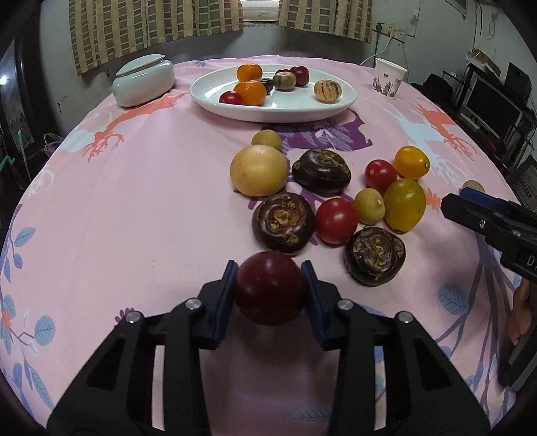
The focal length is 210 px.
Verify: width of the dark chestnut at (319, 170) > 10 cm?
No
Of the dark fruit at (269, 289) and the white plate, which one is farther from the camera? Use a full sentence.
In this photo, of the white plate and the dark fruit at (269, 289), the more distant one is the white plate.
